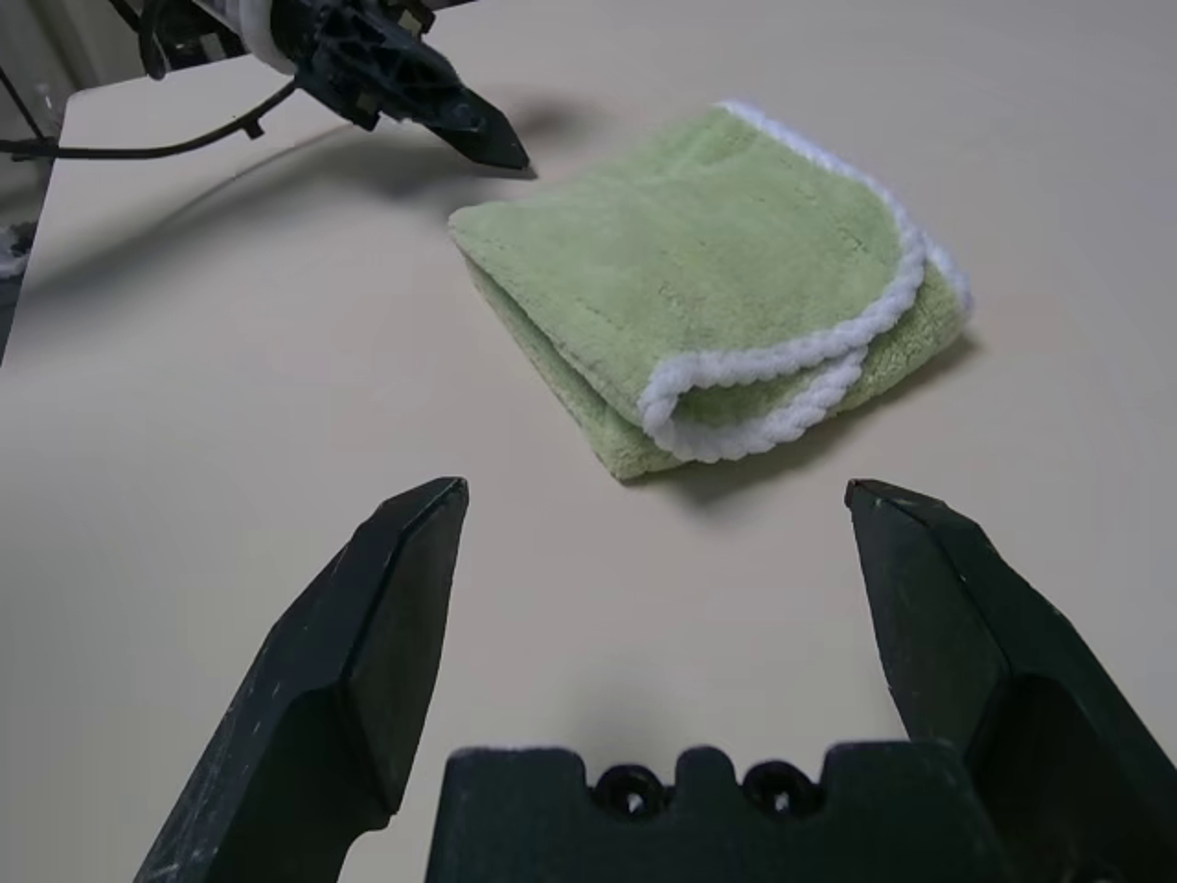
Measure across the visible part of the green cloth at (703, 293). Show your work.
Real size ≈ 13.5 cm
Endpoints: (534, 362), (904, 212)
Size in pixels = √((904 − 534)² + (362 − 212)²) = 399 px
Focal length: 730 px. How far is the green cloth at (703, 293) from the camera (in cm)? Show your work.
Distance = focal length × real size ÷ size in pixels = 730 × 13.5 ÷ 399 = 24.7 cm
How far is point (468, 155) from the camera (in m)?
0.377
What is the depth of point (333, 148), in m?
0.417
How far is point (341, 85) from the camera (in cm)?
35.0
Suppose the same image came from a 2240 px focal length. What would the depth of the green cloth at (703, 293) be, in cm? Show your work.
Distance = focal length × real size ÷ size in pixels = 2240 × 13.5 ÷ 399 = 75.8 cm
